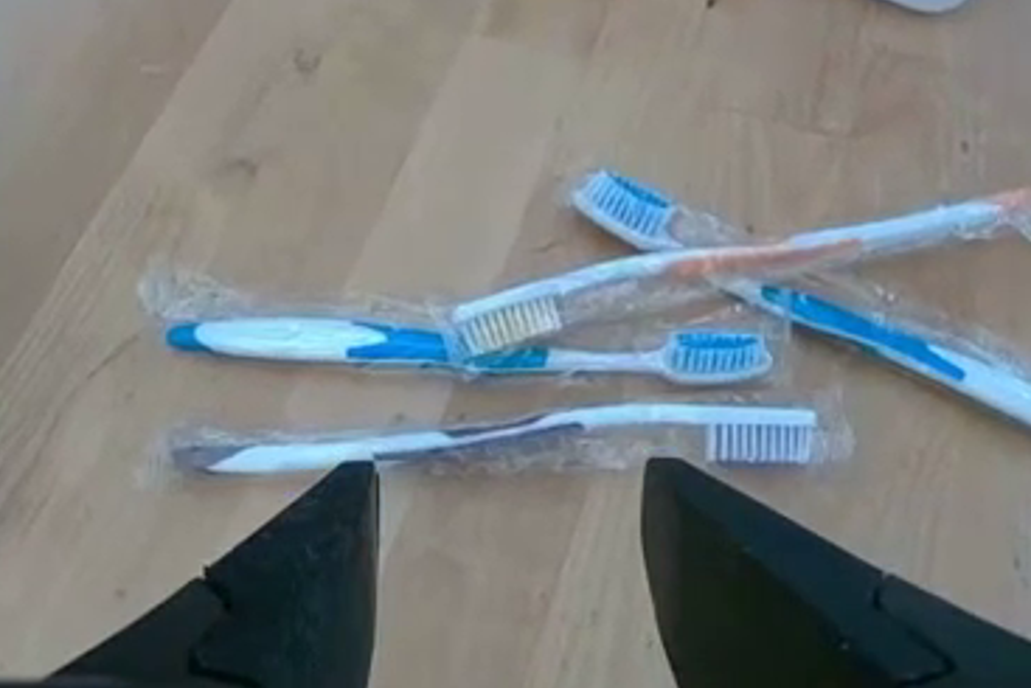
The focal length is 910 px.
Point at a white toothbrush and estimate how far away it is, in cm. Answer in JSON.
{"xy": [759, 436], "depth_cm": 25.7}
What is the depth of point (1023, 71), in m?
0.31
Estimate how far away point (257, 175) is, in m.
0.32
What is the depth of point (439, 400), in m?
0.28
